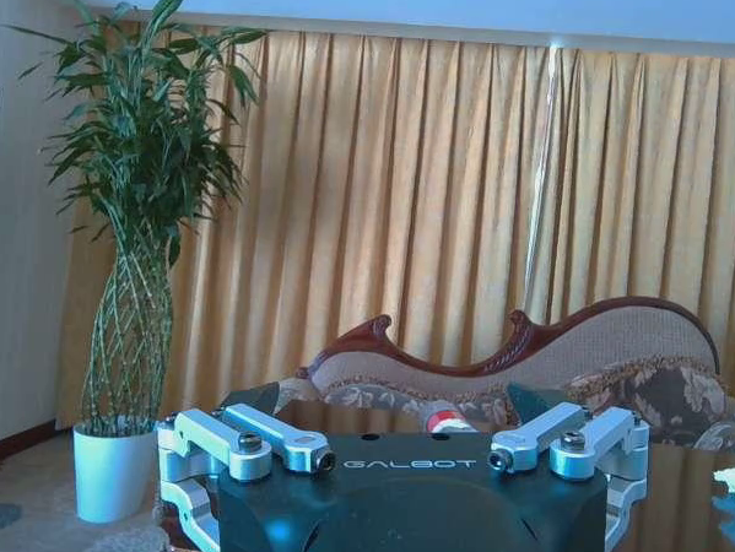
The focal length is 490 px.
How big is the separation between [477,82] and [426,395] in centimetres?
169.4

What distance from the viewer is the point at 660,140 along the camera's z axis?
8.205ft

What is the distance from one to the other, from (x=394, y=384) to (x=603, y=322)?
89.4 cm

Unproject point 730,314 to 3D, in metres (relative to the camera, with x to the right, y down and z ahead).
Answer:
(1.868, 0.199, 2.450)

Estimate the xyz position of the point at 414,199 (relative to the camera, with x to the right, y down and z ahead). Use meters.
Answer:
(0.249, -0.408, 2.577)

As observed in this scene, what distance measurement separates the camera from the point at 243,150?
2635 mm

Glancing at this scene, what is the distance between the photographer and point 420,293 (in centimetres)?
253.9

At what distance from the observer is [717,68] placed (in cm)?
247.6

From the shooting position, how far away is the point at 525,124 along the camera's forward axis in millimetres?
2516

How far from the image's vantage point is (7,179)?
2.252 metres

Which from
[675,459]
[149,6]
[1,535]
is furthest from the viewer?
[149,6]

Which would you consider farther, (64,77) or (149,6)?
(149,6)

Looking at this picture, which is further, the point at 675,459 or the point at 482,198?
the point at 482,198

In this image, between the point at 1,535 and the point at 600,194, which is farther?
the point at 600,194

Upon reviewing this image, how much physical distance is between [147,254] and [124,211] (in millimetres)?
189

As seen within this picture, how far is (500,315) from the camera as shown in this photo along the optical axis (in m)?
2.477

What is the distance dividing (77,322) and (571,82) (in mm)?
2964

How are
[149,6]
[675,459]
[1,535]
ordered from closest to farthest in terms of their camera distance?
[675,459] → [1,535] → [149,6]

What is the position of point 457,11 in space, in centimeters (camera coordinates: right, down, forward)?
(41.0, -121.2, 220.6)

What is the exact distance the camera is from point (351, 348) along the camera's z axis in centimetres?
202.2

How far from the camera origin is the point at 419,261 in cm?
255.0

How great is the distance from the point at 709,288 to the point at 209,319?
103.78 inches

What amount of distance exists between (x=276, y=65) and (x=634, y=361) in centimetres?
225.2
